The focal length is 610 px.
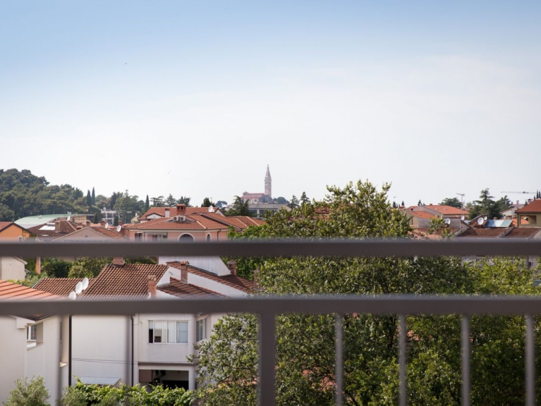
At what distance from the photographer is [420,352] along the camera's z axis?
335 centimetres

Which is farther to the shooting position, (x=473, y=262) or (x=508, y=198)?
(x=508, y=198)

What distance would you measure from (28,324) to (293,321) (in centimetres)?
107

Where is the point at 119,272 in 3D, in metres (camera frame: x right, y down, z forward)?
(-1.31, 0.60, 5.31)

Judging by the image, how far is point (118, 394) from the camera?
1.51 meters

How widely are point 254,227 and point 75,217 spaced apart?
2244cm

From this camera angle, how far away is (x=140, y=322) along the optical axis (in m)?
1.47

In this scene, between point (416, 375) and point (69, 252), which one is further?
point (416, 375)

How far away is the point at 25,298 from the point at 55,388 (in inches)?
9.2

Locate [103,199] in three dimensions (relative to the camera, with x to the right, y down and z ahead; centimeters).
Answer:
(-1986, -45, 7274)

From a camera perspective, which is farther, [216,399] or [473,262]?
[216,399]

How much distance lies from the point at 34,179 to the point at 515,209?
4769 cm

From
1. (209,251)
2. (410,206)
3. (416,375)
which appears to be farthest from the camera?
(410,206)

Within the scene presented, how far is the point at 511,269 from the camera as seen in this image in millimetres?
17134

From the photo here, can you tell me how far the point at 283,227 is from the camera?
19.5 m

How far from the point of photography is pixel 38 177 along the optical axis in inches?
2302

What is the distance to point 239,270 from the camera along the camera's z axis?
39.0 meters

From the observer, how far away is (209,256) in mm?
1422

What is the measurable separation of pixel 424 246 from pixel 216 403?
4.17 meters

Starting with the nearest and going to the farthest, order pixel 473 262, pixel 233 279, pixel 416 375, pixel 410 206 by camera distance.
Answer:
pixel 473 262 < pixel 416 375 < pixel 233 279 < pixel 410 206

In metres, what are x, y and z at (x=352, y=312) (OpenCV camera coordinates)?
(0.19, 0.25, 1.41)

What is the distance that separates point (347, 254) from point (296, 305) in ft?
0.55

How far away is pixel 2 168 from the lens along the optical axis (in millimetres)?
55847
